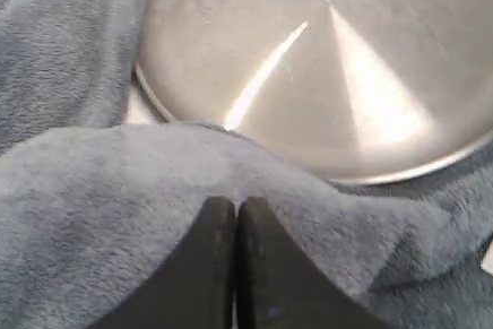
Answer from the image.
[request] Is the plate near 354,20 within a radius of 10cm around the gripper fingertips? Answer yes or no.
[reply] no
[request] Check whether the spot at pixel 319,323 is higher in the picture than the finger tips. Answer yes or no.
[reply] no
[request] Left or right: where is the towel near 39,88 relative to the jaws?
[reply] left
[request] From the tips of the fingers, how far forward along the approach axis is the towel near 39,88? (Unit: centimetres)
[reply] 20.5cm
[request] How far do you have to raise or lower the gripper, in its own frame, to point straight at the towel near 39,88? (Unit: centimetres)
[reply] down: 2.6cm
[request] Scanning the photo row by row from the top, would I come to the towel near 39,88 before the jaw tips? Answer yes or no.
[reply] yes
